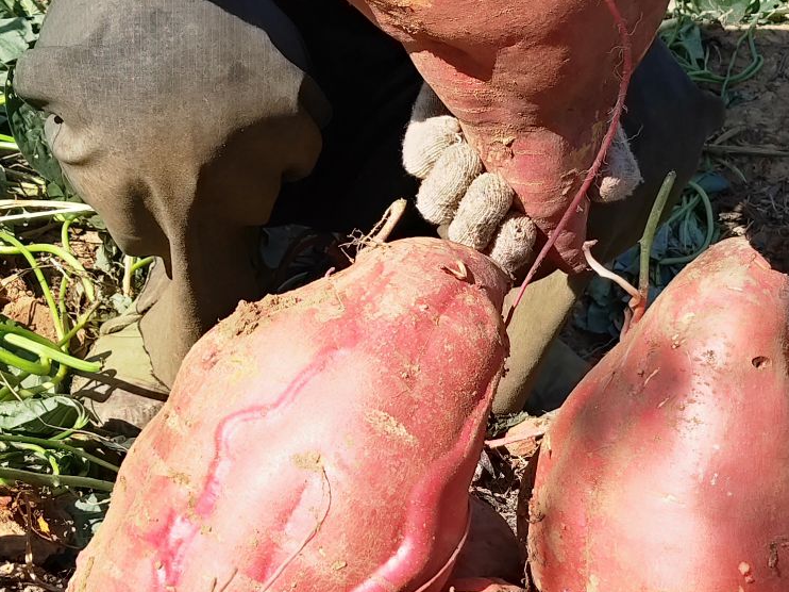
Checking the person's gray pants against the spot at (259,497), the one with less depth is the spot at (259,497).
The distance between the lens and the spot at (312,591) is 87.4 centimetres.
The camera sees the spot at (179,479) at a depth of 88.2 centimetres.
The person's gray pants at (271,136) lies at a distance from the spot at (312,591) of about 35.1 centimetres.
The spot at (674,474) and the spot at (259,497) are 17.5 centimetres apart.
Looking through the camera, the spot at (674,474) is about 89.4 centimetres away.
